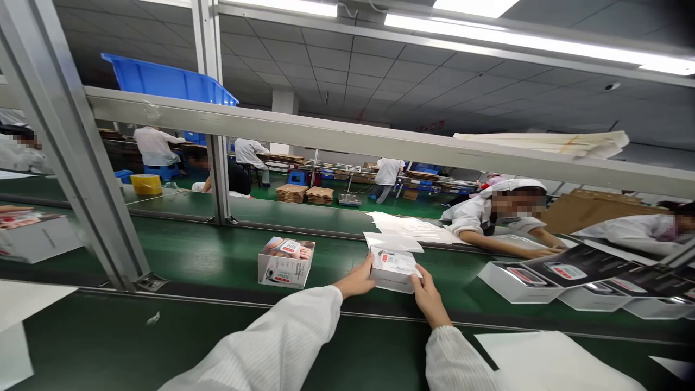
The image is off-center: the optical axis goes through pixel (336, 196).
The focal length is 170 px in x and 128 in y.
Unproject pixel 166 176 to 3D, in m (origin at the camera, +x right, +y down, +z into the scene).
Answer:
(-3.916, -0.619, 3.937)

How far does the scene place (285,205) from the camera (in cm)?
303.6

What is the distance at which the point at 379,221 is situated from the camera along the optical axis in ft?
3.159

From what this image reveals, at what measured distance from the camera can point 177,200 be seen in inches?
44.56

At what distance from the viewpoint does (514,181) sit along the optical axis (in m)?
0.890

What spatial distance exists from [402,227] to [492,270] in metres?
0.395

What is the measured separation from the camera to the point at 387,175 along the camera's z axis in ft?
11.344

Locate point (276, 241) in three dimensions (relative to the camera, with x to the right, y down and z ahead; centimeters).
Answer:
(-16.1, 16.0, 46.0)

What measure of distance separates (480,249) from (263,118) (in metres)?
1.077

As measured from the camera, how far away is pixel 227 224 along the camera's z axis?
716mm

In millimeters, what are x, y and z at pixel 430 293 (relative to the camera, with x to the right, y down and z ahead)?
(218, 298, 395)

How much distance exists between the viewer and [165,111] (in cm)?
25.0

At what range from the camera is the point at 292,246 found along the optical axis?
44.4cm

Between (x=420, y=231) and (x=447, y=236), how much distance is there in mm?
144

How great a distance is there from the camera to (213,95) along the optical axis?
1.007 feet
